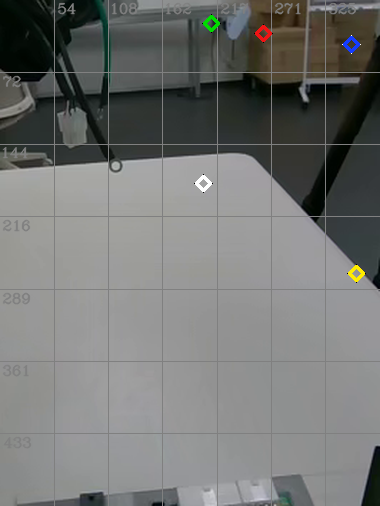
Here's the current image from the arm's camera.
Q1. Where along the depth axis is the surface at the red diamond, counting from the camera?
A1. about 456 cm

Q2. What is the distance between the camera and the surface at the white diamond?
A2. about 112 cm

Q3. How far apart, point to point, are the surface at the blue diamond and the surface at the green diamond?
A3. about 120 cm

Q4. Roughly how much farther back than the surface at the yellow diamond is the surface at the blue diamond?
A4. about 390 cm

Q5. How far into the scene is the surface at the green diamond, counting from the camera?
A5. about 485 cm

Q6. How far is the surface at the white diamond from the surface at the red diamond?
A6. about 387 cm

